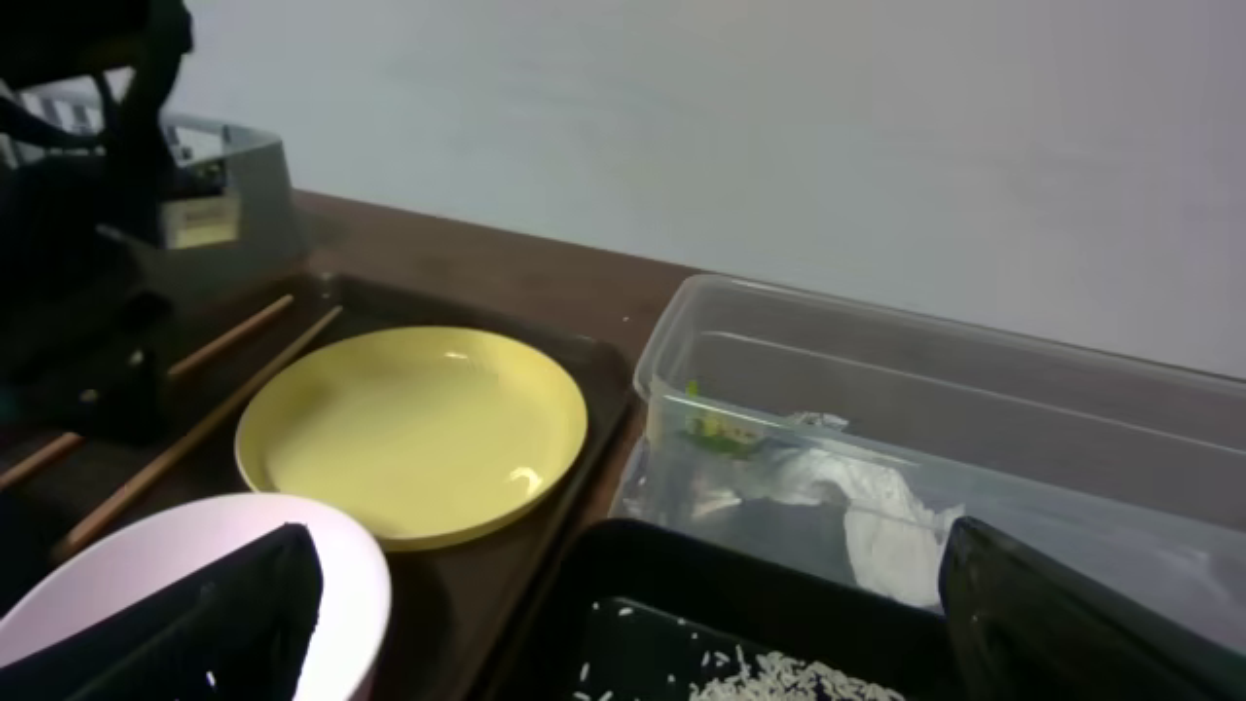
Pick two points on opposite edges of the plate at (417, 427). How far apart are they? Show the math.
Actual size: about 18.1 cm
Opposite edges: (238, 438), (583, 438)
Size in the image = 583 - 238 = 345 px
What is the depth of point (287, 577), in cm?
9.0
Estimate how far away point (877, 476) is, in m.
0.24
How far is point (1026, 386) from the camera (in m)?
0.33
